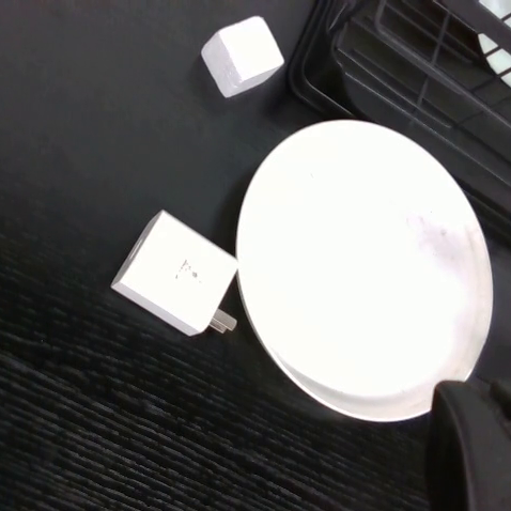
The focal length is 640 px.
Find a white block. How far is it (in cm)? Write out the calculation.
Pixel: (241, 56)
Edge pixels: (209, 71), (274, 39)
Size in the image = √((274 - 209)² + (71 - 39)²) = 72 px
True size ≈ 4.5 cm
Depth = focal length × true size / size in the image = 640 × 4.5 / 72 = 40.0 cm
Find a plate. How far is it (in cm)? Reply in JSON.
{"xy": [365, 275], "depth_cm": 42.8}
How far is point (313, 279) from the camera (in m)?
0.411
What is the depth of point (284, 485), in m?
0.373
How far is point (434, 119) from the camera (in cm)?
46.2
